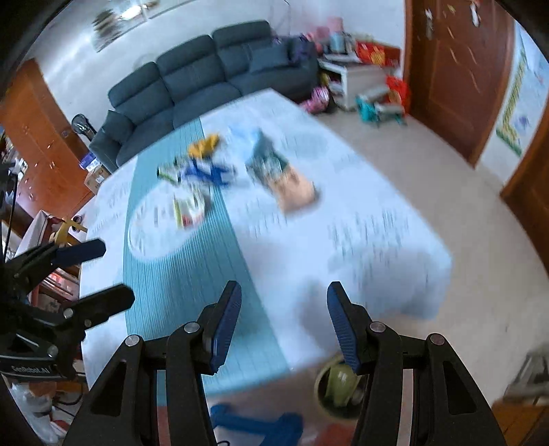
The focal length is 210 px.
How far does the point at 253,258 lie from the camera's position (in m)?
0.28

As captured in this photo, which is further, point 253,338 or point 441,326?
point 441,326

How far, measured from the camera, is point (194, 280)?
0.28m

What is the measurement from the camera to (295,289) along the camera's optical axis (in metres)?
0.25

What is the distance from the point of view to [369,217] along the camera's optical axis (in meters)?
0.28

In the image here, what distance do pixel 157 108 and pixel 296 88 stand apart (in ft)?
4.39

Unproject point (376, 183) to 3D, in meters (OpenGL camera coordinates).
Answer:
(0.147, 0.084, -0.308)

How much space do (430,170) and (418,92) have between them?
101.4 centimetres

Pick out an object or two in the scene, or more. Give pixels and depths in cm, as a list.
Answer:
- trash (233, 172): 37.4 cm
- round bin (338, 388): 57.2 cm

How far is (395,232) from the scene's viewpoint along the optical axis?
0.26 m

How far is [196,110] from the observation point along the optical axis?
4.349 ft

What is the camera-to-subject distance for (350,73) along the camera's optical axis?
1251 millimetres

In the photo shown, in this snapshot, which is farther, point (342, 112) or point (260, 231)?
point (342, 112)

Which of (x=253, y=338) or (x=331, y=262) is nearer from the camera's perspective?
(x=253, y=338)

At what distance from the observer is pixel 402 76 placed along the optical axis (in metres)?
1.25

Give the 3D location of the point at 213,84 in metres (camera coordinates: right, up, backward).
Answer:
(-0.686, 1.478, -1.579)

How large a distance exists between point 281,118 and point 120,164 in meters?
1.60

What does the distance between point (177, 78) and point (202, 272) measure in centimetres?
213.8
